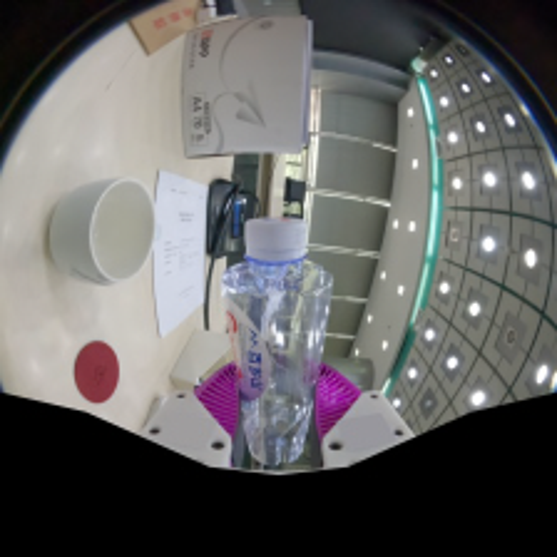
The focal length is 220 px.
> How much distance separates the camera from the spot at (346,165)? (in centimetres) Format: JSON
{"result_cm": 435.1}
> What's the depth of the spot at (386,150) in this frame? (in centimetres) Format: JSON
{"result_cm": 402.4}
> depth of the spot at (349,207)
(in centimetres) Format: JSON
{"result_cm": 479.8}
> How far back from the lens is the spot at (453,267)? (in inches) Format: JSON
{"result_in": 85.0}
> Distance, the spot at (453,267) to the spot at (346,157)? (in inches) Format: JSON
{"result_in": 135.3}
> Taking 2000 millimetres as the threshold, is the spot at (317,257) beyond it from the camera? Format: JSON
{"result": true}
